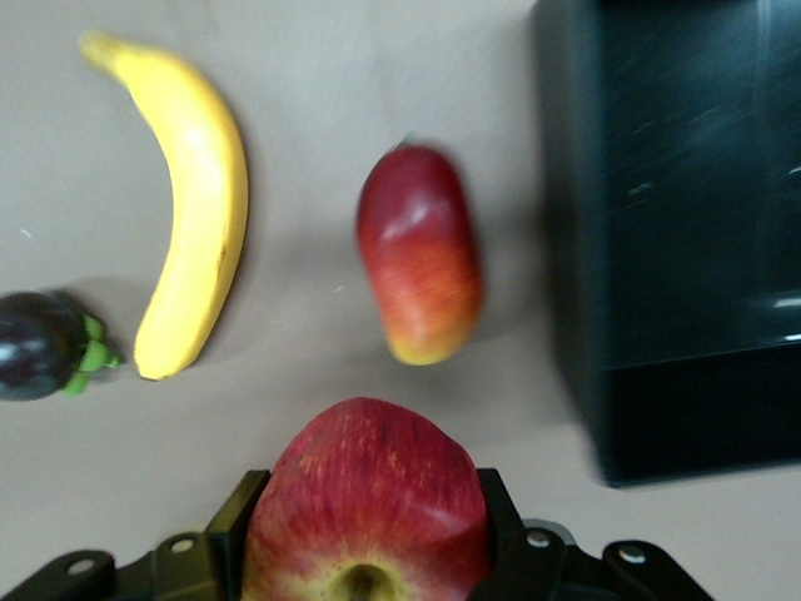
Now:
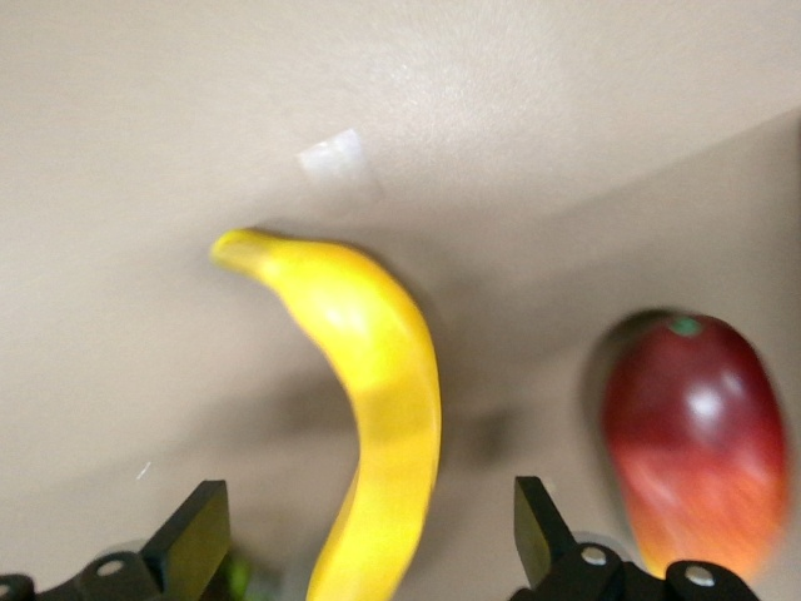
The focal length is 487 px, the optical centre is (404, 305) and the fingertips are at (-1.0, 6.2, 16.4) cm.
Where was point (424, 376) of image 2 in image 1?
[225, 166]
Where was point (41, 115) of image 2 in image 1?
out of view
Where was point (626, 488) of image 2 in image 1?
[373, 279]
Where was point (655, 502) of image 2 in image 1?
[386, 282]
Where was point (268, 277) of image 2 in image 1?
[116, 65]
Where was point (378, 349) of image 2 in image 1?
[190, 136]
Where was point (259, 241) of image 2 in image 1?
[112, 36]
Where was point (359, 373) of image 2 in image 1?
[177, 156]
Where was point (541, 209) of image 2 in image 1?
[334, 55]
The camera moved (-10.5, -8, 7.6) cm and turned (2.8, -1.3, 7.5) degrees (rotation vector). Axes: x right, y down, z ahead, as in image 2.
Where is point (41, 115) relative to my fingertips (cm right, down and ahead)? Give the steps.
In image 1: out of view, so can't triangulate
Depth ≈ 17.7 cm
Right of the camera = (x − centre x) × depth / focal length = (41 − 404) × 17.7 / 487 = -13.2 cm
Down from the camera = (y − centre y) × depth / focal length = (115 − 305) × 17.7 / 487 = -6.9 cm
Offset = (right, down, depth) − fingertips = (-13.2, -6.9, 17.7) − (-1.0, 6.2, 16.4) = (-12.2, -13.1, 1.3) cm
Between the fingers? no
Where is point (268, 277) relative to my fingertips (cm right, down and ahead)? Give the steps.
In image 1: (116, 65)
Lens distortion: small
With the camera's turn undone = (116, 65) rotated by (-2.8, 1.3, -7.5) degrees = (110, 134)
Shift in x = 110 − 268 = -158 px
Pixels from centre = 110 − 404 = -294 px
Depth = (focal length × move right − pixels from centre × move ahead) / shift = (487 × (-10.5) − (-294) × 7.6) / (-158) = (-5113.5 − (-2234.4)) / (-158) = -2879.1 / (-158) = 18.2 cm
Right of the camera = (x − centre x) × depth / focal length = (268 − 404) × 18.2 / 487 = -5.1 cm
Down from the camera = (y − centre y) × depth / focal length = (277 − 305) × 18.2 / 487 = -1.0 cm
Offset = (right, down, depth) − fingertips = (-5.1, -1.0, 18.2) − (-1.0, 6.2, 16.4) = (-4.1, -7.2, 1.8) cm
Between the fingers? no
